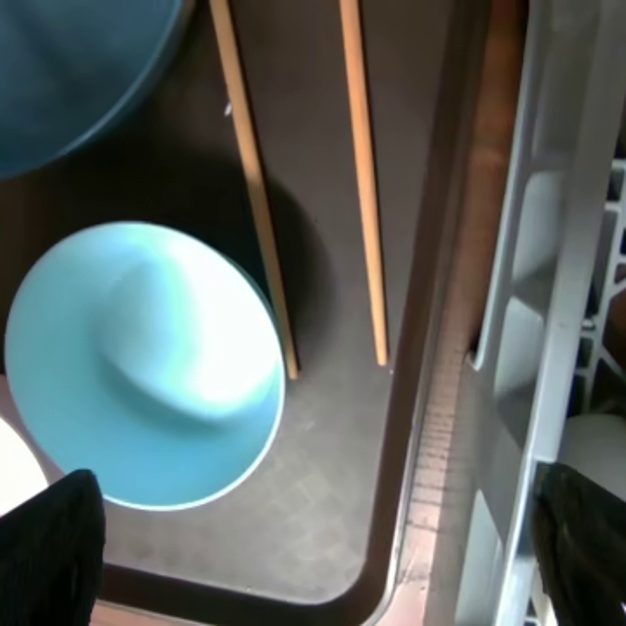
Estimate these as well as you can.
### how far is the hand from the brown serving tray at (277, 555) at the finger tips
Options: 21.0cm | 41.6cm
21.0cm

